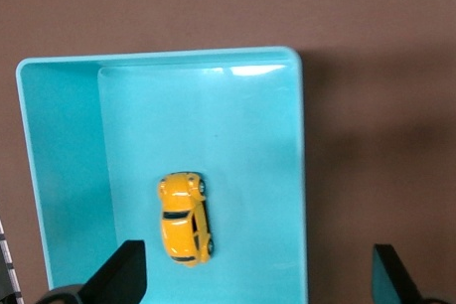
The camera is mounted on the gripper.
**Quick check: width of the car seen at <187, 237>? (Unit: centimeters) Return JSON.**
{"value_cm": 4.7}

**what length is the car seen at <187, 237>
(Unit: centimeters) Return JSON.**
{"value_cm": 10.3}

